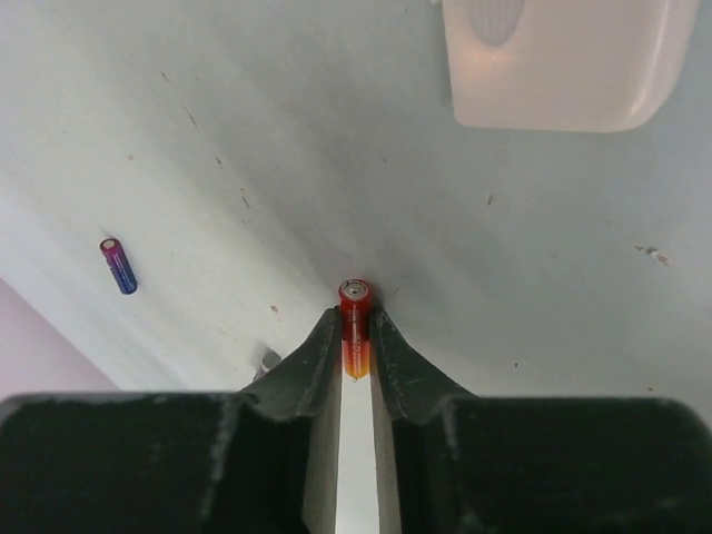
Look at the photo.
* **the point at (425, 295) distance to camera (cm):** 12.8
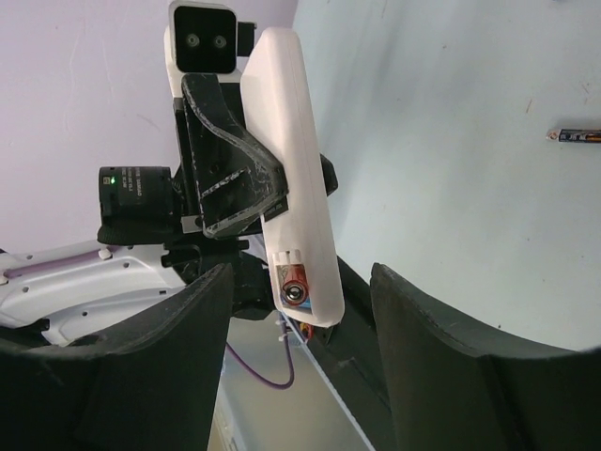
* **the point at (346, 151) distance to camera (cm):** 50.1
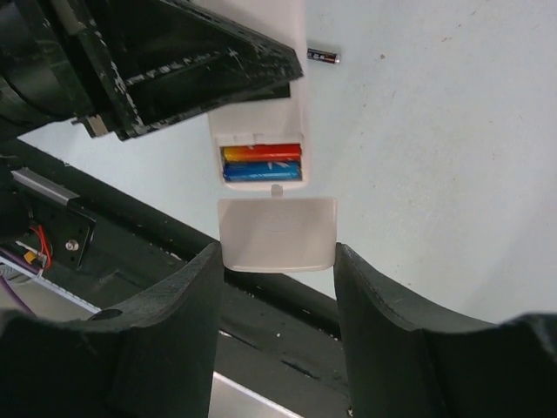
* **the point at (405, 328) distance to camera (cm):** 6.0
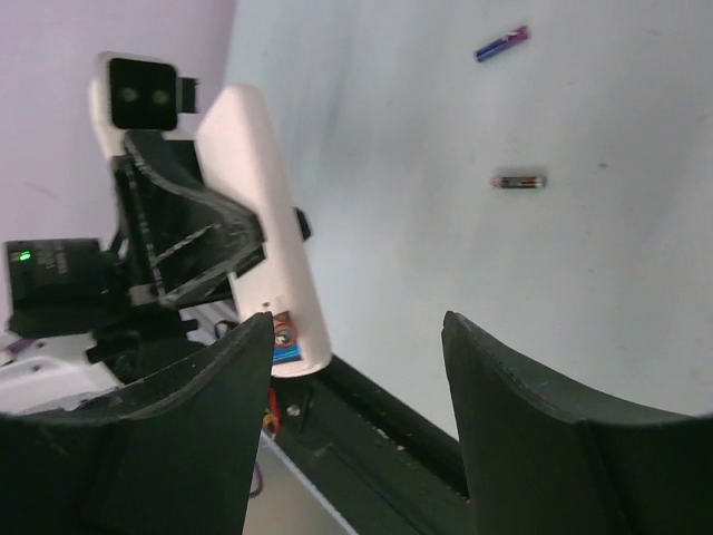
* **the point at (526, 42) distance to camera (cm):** 33.8
